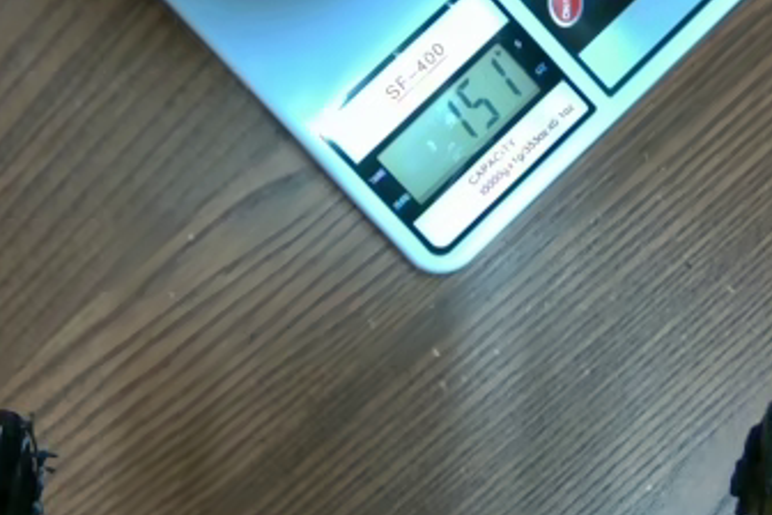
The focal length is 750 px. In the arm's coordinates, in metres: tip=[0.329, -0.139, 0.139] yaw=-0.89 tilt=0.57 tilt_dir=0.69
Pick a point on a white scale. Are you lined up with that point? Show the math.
White scale: at (446, 56)
Spot straight below the gripper: (400, 349)
Gap right in the image ≈ 0.014 m
Gap up in the image ≈ 0.090 m
Image right, in the arm's axes = (cos(yaw), sin(yaw)) = (cos(-0.89), sin(-0.89)) = (0.629, -0.777)
Image up, in the arm's axes = (-sin(yaw), cos(yaw)) = (0.777, 0.629)
Move = gap right × image right + gap up × image up = 0.014 × (0.629, -0.777) + 0.090 × (0.777, 0.629) = (0.079, 0.046) m
New position = tip + move = (0.329, -0.139) + (0.079, 0.046) = (0.408, -0.093) m
Length of the move = √(0.079² + 0.046²) = 0.091 m
Lined up (within 0.02 m)? 0.091 ≥ 0.02, so no
